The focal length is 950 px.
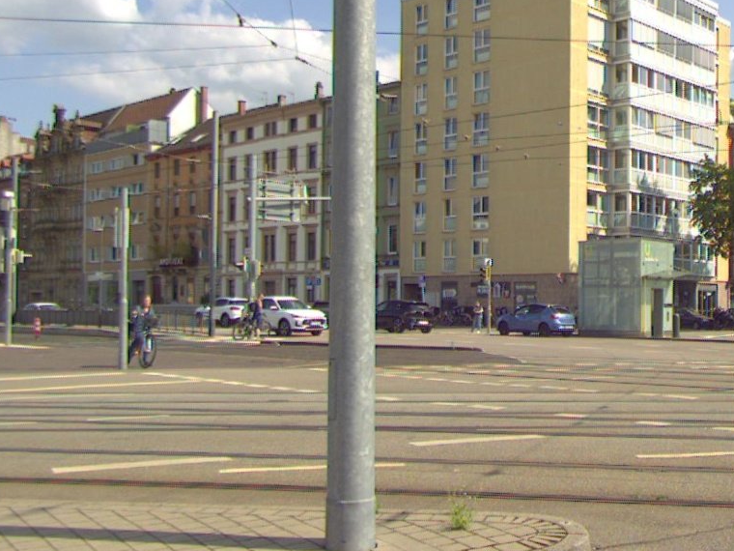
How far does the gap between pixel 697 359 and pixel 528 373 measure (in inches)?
244

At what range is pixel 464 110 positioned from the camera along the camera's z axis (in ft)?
212

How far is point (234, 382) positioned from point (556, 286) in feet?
146

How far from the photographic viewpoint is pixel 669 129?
63.2 m

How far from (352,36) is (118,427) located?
21.3 feet

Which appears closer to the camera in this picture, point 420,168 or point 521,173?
point 521,173

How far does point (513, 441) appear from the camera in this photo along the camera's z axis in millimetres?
8926

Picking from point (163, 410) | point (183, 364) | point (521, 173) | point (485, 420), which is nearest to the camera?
point (485, 420)

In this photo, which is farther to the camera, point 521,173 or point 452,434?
point 521,173

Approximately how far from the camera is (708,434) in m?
9.31

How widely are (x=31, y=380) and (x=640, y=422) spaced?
10.4 meters

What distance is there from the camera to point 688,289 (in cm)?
6750

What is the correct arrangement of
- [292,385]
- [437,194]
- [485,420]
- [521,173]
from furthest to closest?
1. [437,194]
2. [521,173]
3. [292,385]
4. [485,420]

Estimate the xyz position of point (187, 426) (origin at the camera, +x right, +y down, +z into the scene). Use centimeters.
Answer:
(-184, 155, 1058)

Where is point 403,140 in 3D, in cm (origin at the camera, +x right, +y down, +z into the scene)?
(277, -930, 6908)

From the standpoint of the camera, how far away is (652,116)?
61.8 metres

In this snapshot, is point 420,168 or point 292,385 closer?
point 292,385

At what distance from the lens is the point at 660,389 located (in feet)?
46.5

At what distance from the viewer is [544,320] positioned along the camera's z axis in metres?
40.7

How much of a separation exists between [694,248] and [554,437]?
6034 cm

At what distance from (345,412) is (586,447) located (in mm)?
4377

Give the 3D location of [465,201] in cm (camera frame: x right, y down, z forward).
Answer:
(680, -480, 6421)

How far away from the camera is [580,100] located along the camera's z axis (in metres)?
59.0
